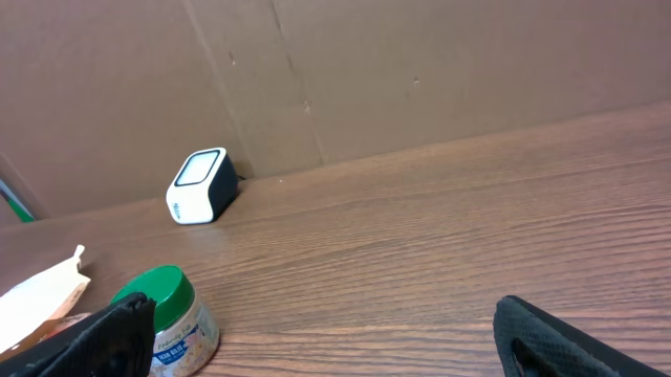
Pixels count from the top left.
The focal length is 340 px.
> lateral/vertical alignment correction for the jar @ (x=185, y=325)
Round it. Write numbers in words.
left: thirteen centimetres, then down: sixteen centimetres
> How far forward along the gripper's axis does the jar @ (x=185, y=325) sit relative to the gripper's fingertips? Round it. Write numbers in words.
fourteen centimetres
